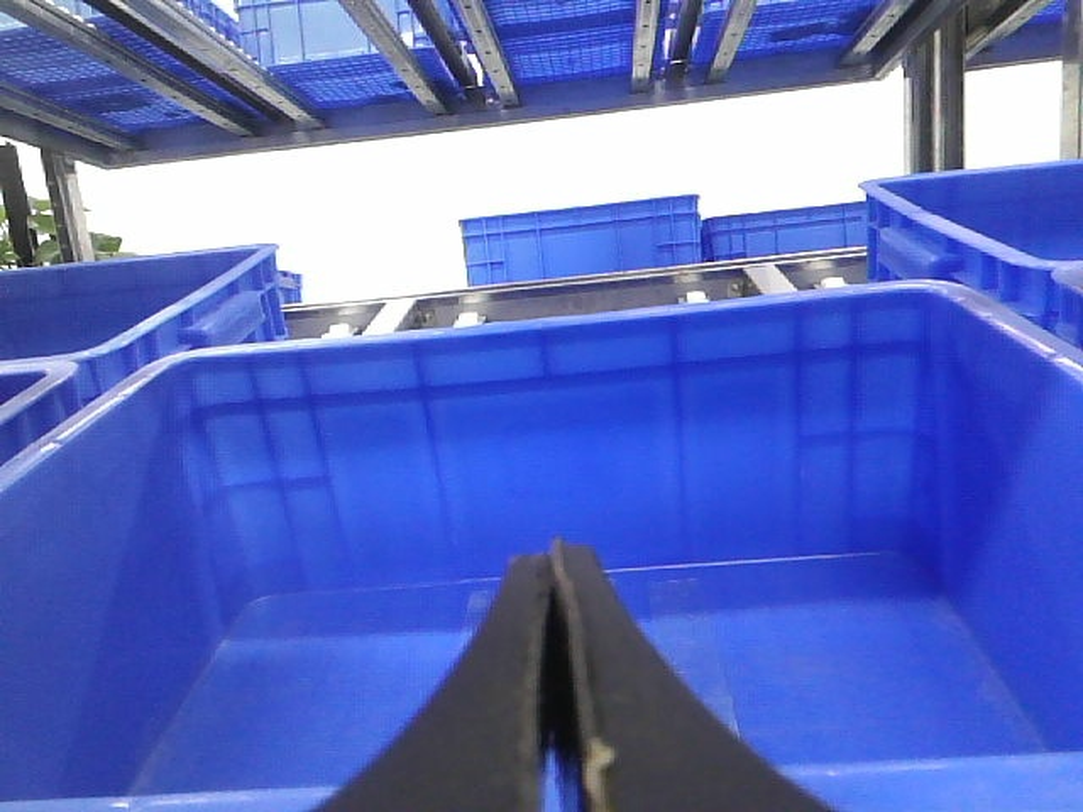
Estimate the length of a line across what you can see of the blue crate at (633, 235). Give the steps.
Physical size ≈ 41.3 cm
Opposite edges: (465, 253), (697, 228)
Size in pixels = √((697 − 465)² + (253 − 228)²) = 233 px
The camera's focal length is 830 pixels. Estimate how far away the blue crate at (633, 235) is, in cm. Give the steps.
Distance from the camera = focal length × physical size / size in pixels = 830 × 41.3 / 233 = 147.1 cm
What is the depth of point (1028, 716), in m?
0.360
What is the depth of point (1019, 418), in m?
0.352
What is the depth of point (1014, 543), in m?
0.364
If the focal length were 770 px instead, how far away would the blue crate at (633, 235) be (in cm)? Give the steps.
Distance from the camera = focal length × physical size / size in pixels = 770 × 41.3 / 233 = 136.5 cm
